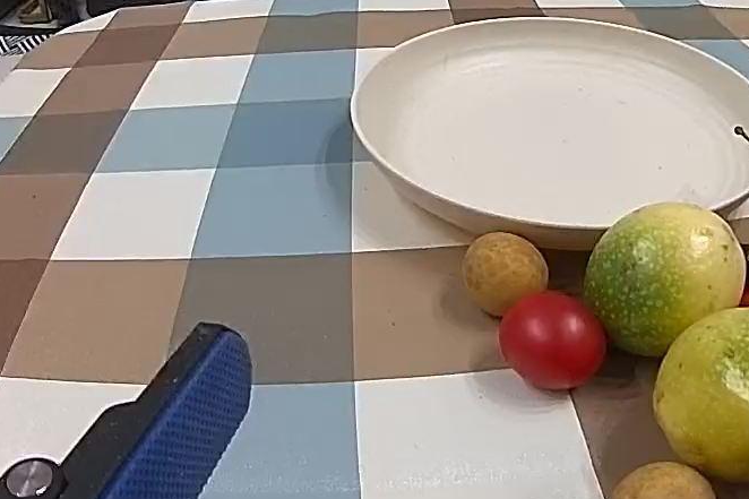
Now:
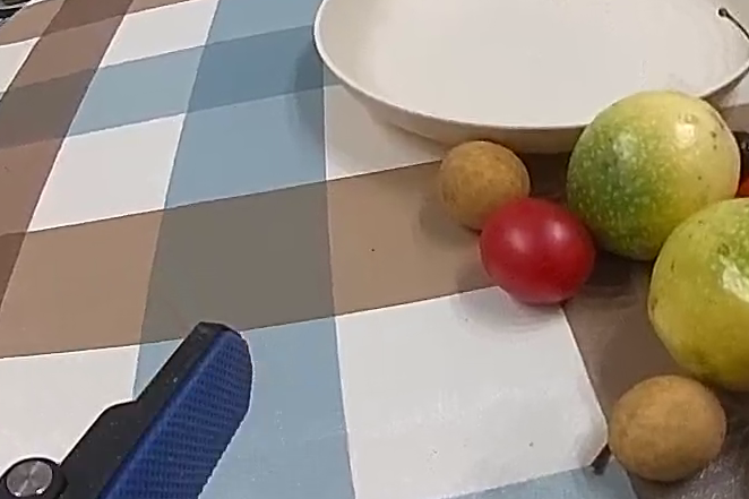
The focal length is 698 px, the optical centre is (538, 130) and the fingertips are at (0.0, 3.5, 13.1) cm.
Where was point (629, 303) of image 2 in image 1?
[633, 396]
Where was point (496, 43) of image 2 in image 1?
[521, 139]
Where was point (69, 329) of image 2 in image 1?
[88, 360]
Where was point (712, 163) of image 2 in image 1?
[721, 274]
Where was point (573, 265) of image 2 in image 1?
[585, 356]
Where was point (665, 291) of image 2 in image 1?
[672, 386]
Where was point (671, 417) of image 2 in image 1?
out of view
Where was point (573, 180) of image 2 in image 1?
[591, 278]
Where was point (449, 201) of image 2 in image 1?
[473, 288]
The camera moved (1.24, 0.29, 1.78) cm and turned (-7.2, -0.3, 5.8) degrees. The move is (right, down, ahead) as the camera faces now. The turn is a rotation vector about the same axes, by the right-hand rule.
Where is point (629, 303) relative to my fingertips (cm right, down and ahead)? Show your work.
In image 1: (633, 396)
Lens distortion: too large to triangulate
Estimated depth ≈ 22.6 cm
Right of the camera ≈ 3.0 cm
Down from the camera ≈ 5.8 cm
From the fingertips = (right, down, depth) − fingertips = (3.0, 5.8, 22.6) − (0.0, 3.5, 13.1) = (3.0, 2.3, 9.5) cm
Between the fingers? no
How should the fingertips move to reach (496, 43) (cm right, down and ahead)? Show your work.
In image 1: (521, 139)
Lens distortion: small
Corrected for the turn = (521, 139) rotated by (7.2, 0.3, -5.8) degrees = (521, 53)
Disparity in x = 521 − 496 = 25 px
Pixels from centre = 521 − 538 = -17 px
Depth = (focal length × move right − pixels from centre × move ahead) / disparity = (698 × 1.24 − (-17) × 1.78) / 25 = (865.52 − (-30.26)) / 25 = 895.78 / 25 = 35.8 cm
Right of the camera = (x − centre x) × depth / focal length = (496 − 538) × 35.8 / 698 = -2.2 cm
Down from the camera = (y − centre y) × depth / focal length = (43 − 130) × 35.8 / 698 = -4.5 cm
From the fingertips = (right, down, depth) − fingertips = (-2.2, -4.5, 35.8) − (0.0, 3.5, 13.1) = (-2.2, -8.0, 22.7) cm
Between the fingers? no
